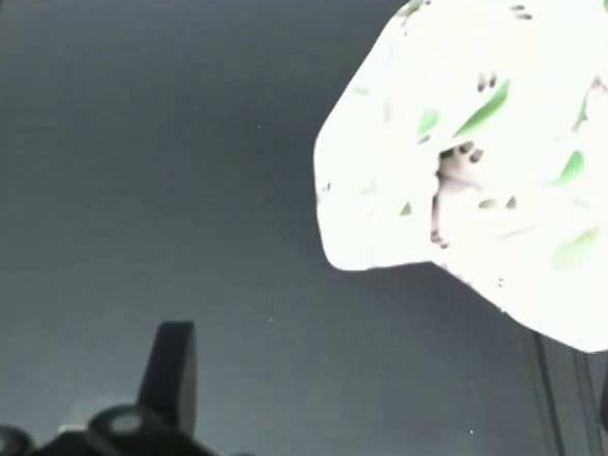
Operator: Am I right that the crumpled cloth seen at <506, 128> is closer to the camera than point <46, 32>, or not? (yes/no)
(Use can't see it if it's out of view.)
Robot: Yes.
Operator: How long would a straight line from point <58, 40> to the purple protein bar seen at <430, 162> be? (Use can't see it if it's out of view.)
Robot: can't see it
